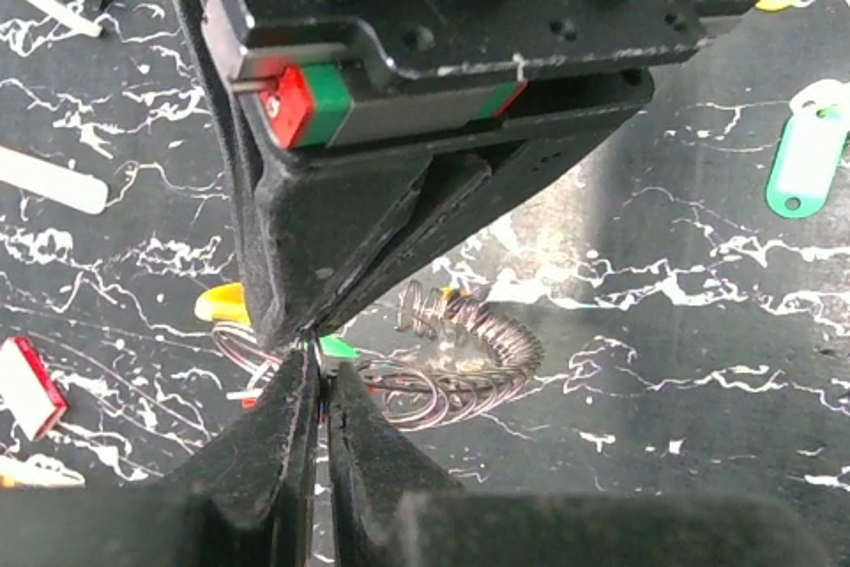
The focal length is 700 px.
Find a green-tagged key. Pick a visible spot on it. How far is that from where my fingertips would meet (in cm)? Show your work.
Where the fingertips would meet: pixel (317, 372), depth ≈ 14.9 cm
Green-tagged key: pixel (817, 133), depth ≈ 29.1 cm
Forward = object depth - fingertip depth = 29.1 - 14.9 = 14.2 cm
Right of the fingertips ≈ 21.0 cm
Down from the fingertips ≈ -8.3 cm
Distance = √(forward² + right² + down²) = √(14.2² + 21.0² + (-8.3)²) = 26.7 cm
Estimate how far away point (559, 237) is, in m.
0.346
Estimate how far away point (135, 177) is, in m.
0.470
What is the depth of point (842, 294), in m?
0.293
